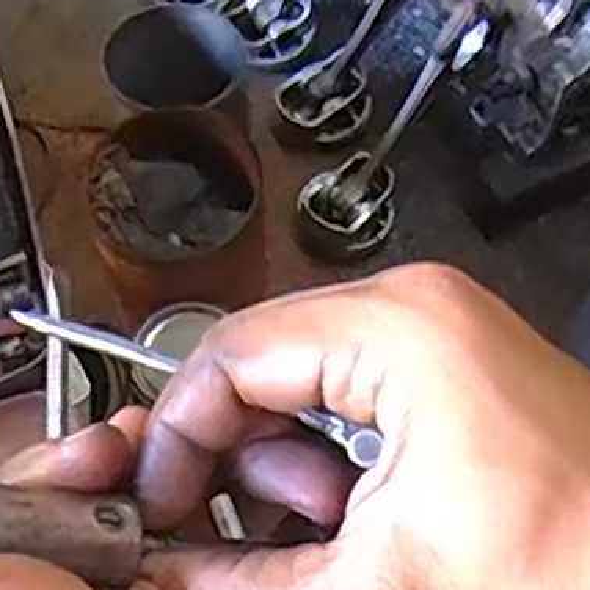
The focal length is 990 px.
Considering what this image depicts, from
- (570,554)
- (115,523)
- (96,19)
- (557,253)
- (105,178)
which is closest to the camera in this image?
(570,554)

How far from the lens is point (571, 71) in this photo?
66.0 centimetres

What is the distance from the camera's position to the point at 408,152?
0.778 meters

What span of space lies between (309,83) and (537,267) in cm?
23.5

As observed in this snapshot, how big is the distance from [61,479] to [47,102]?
687 mm

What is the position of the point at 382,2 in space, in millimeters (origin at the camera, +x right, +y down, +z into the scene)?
(66, -222, 742)

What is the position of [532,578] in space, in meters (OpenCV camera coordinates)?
(0.043, 0.052, 0.183)

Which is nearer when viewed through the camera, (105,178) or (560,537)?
(560,537)

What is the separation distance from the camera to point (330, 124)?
0.799 meters

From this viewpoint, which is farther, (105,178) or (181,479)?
(105,178)

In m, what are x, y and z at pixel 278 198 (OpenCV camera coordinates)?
(-0.013, -0.079, 0.810)

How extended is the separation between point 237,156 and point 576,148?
0.954 ft

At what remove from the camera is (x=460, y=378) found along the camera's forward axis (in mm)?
184

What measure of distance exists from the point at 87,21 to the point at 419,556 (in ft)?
2.537

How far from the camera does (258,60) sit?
82.7cm

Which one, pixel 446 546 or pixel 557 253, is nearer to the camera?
pixel 446 546

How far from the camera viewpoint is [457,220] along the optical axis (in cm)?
78.1

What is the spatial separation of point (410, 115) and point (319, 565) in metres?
0.583

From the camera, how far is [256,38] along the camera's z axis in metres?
0.824

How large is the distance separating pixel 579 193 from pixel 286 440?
600 millimetres

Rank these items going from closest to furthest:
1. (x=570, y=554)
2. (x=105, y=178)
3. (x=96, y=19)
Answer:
(x=570, y=554) < (x=105, y=178) < (x=96, y=19)

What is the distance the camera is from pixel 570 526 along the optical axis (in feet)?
0.601

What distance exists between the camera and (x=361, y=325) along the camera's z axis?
193mm
